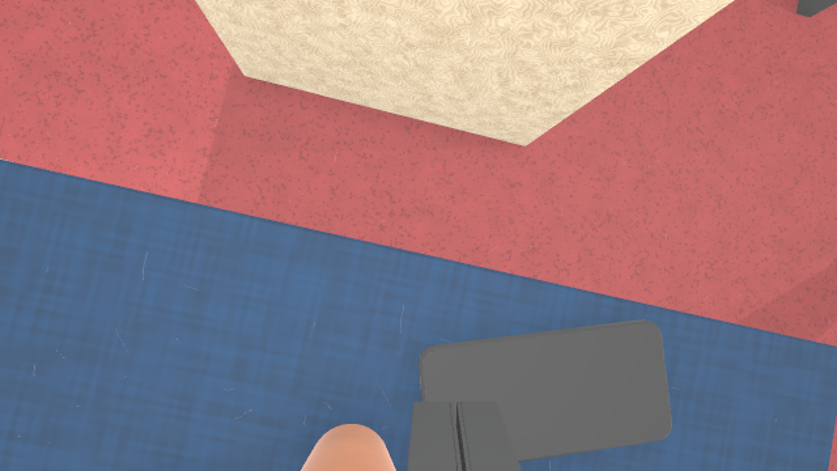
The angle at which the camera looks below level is 83 deg.
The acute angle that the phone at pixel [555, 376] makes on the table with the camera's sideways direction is 6 deg.
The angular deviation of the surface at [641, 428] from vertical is 90 deg.
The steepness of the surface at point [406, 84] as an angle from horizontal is 90 deg.
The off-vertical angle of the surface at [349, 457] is 6 deg.
